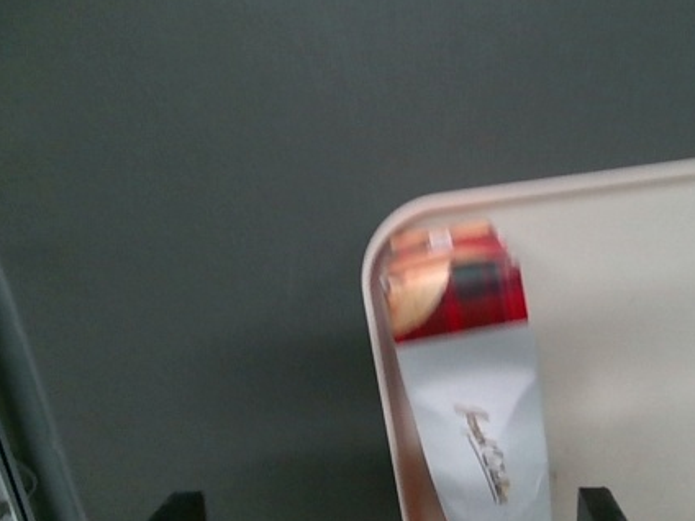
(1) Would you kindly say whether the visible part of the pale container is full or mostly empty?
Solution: Mostly empty
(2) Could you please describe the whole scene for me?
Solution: A pale, shallow container sits on a dark grey surface, with a red and white package against its left side. The package has a plaid pattern and a picture of what looks like a biscuit. Two dark gripper tips show at the bottom edge of the photo.
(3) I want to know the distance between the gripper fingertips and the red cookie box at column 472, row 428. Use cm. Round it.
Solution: 3
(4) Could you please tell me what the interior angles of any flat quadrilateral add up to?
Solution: The interior angles of any flat quadrilateral add up to 360 degrees.
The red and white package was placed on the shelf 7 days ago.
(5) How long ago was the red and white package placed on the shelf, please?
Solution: 7 days ago
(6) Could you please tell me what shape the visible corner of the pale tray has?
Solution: The visible corner of the tray is rounded.
